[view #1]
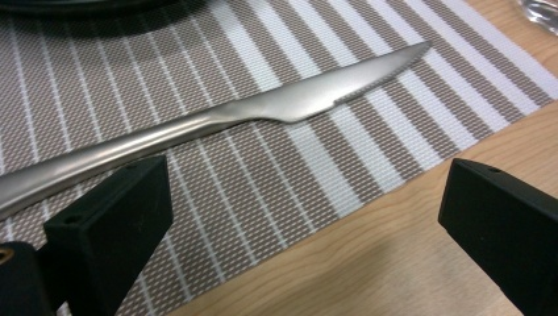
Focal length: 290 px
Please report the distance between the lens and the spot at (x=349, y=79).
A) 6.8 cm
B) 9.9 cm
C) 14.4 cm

C

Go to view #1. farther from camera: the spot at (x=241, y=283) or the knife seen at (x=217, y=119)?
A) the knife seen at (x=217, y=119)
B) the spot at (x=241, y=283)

A

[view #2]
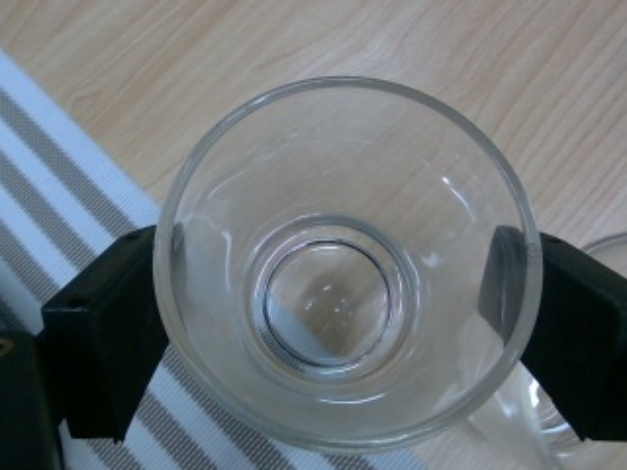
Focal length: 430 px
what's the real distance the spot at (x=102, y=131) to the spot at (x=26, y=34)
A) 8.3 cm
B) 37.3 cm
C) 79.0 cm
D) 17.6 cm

A

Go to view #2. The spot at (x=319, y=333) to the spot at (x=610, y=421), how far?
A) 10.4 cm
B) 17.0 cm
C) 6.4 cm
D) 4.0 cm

A

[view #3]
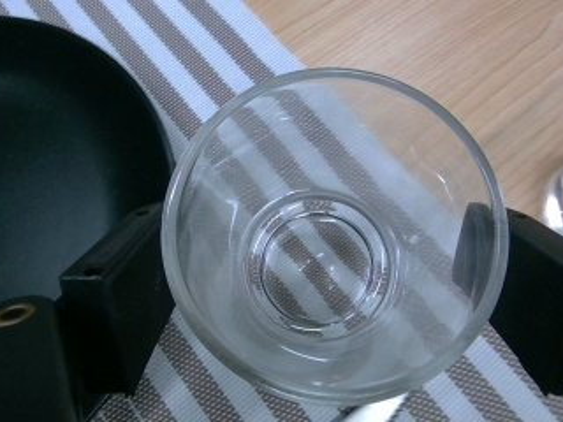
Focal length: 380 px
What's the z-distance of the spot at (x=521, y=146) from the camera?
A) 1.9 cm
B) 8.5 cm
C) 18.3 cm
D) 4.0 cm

C

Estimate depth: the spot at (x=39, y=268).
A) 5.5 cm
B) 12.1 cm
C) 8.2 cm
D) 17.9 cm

D

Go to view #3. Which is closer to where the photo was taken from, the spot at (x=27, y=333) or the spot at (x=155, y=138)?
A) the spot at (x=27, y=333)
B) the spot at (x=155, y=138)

A

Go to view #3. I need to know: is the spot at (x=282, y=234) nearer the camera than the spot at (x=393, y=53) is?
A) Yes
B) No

A

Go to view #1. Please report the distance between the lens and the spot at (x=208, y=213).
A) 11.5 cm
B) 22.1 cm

A

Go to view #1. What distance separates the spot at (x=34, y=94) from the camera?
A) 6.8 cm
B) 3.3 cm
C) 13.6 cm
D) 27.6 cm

C

